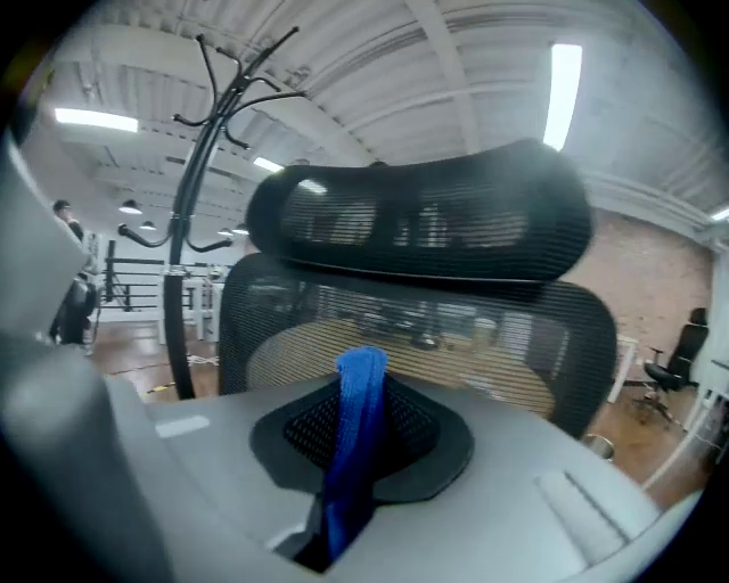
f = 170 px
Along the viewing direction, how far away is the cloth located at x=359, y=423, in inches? Around 3.1in.
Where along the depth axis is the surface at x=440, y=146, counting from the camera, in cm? Maybe 193.6cm.
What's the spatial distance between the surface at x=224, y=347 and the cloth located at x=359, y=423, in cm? Close to 29.0cm.
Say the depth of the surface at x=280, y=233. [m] Maybe 0.216m.
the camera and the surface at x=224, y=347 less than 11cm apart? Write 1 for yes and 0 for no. 0
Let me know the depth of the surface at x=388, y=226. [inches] Roughly 6.6in from the viewpoint.
